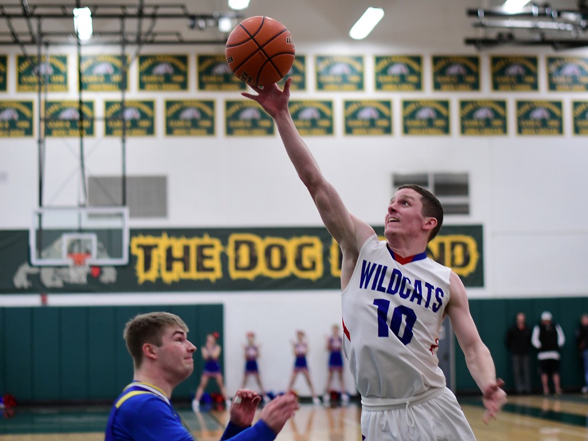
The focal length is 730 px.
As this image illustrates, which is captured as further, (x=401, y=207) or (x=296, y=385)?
(x=296, y=385)

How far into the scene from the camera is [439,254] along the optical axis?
17984 millimetres

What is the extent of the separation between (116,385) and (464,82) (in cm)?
1131

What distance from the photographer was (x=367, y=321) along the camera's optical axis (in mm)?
3407

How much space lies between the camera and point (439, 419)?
3400 millimetres

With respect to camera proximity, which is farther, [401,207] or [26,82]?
[26,82]

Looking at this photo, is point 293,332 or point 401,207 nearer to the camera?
point 401,207

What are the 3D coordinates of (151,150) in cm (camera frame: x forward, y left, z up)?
(1769, 348, 171)

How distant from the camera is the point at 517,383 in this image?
17766 millimetres

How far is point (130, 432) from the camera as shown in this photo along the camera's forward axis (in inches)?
112

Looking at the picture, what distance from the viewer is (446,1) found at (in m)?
18.4

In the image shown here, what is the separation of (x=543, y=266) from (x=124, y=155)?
34.7 feet

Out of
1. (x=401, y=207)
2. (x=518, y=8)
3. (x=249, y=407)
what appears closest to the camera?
(x=249, y=407)

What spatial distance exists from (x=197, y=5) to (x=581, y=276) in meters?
11.7

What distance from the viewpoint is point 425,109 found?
18310 mm

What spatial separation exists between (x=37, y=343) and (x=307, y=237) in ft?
22.4

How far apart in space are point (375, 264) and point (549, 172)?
1626 cm

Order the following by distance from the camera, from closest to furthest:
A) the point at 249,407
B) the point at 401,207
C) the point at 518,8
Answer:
the point at 249,407 → the point at 401,207 → the point at 518,8

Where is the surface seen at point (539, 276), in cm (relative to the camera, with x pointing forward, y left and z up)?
(1829, -614, -140)

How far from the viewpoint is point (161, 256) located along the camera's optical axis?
17.5 metres

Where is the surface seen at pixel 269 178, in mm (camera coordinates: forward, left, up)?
(17839, 590, 1033)

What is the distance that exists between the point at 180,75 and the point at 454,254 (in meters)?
8.10

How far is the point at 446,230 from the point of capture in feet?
59.3
